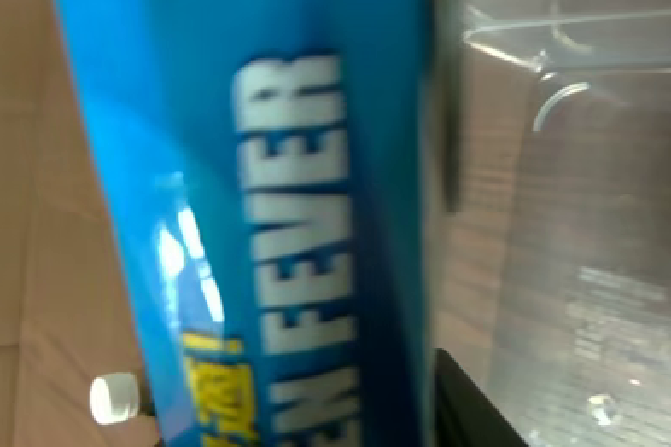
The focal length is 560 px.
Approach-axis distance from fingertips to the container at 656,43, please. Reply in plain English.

Estimated 16.3 centimeters.

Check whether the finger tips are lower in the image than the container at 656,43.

Yes.

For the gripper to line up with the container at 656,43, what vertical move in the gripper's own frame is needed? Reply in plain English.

Go 3.1 centimeters up.

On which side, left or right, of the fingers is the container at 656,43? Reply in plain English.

Right!

